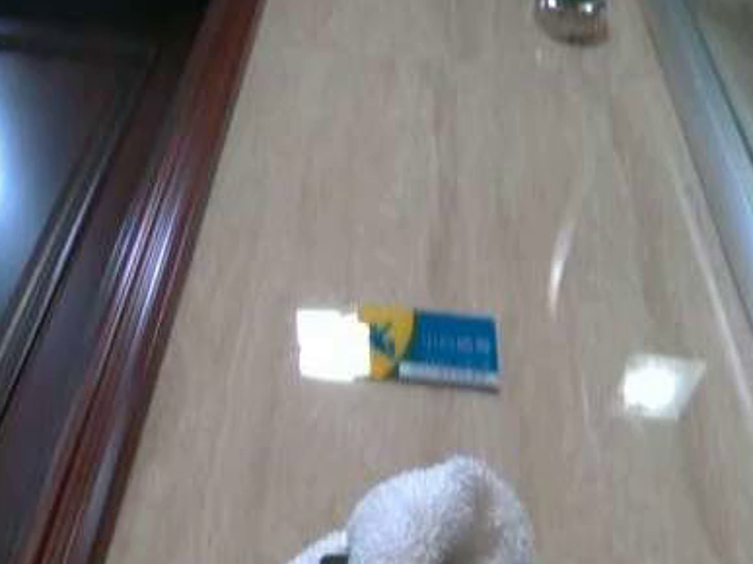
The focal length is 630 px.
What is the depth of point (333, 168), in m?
0.63
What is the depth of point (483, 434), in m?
0.44
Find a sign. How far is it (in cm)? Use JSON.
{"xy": [403, 347], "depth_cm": 49.0}
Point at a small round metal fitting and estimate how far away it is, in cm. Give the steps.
Location: (573, 4)
Endpoints: (534, 7), (606, 7)
Size in pixels = 606 - 534 = 72 px
Real size ≈ 8.6 cm
Depth = focal length * real size / size in pixels = 630 * 8.6 / 72 = 75.2 cm
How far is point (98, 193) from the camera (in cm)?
75.6
